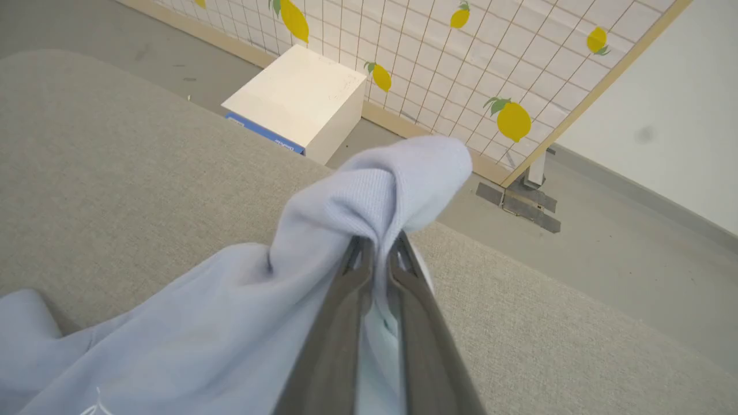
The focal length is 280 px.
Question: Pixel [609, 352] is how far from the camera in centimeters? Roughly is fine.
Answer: That's 27 centimetres.

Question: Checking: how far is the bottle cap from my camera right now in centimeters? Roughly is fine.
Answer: I don't see any bottle cap in this image.

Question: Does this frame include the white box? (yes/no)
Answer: Yes

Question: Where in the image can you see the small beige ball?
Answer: I can't find the small beige ball in this picture.

